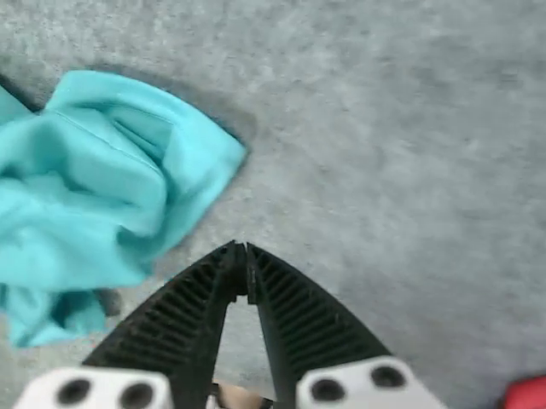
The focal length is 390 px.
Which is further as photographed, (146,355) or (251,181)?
(251,181)

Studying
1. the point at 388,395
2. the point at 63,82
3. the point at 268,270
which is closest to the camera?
the point at 388,395

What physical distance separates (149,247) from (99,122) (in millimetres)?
73

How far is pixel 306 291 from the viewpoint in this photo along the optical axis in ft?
0.35

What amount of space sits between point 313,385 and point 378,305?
18.5 cm

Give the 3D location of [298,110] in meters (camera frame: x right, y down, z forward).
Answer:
(0.015, -0.045, 0.199)

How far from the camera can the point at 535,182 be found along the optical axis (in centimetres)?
20.9

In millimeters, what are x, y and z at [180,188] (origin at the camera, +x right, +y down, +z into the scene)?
(-46, -5, 205)

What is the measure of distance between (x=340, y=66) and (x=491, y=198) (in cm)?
11.1

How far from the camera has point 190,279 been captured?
0.11m

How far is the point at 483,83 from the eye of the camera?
19.0cm

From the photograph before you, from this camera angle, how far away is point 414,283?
0.24 meters

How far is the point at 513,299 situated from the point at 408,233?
0.08 metres

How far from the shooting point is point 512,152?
7.98 inches

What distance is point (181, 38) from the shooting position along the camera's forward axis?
0.19 m

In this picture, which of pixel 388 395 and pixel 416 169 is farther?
pixel 416 169

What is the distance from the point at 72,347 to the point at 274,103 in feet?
0.72

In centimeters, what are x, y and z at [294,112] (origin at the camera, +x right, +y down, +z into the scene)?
(1.4, -4.5, 19.9)

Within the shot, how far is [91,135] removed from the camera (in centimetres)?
18.0

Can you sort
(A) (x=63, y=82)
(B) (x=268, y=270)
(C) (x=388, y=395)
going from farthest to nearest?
(A) (x=63, y=82) > (B) (x=268, y=270) > (C) (x=388, y=395)

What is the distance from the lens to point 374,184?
21.3cm

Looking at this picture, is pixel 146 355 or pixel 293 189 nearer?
pixel 146 355

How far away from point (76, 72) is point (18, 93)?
4.3cm
